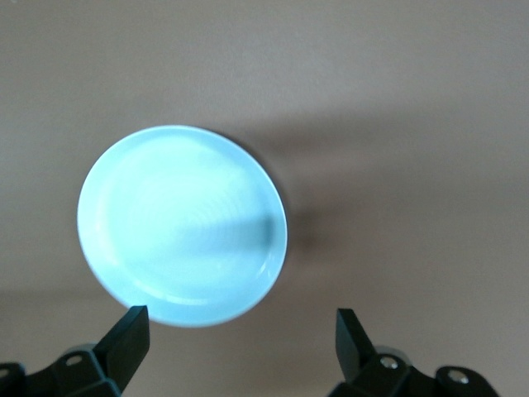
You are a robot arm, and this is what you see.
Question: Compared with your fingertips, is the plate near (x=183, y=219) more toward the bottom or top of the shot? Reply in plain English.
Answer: The plate near (x=183, y=219) is closer to the top edge than the fingertips.

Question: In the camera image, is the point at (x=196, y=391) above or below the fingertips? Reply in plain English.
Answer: In the camera image, the point at (x=196, y=391) is below the fingertips.

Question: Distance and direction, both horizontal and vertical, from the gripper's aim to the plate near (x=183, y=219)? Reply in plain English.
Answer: For the TCP to aim directly at the plate near (x=183, y=219), the required in-plane correction is 2.5 inches to the left and 1.1 inches up.

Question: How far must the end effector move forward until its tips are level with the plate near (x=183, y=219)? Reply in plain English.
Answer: Measured along the approach axis, the fingertips are short of the plate near (x=183, y=219) by 5.2 inches.

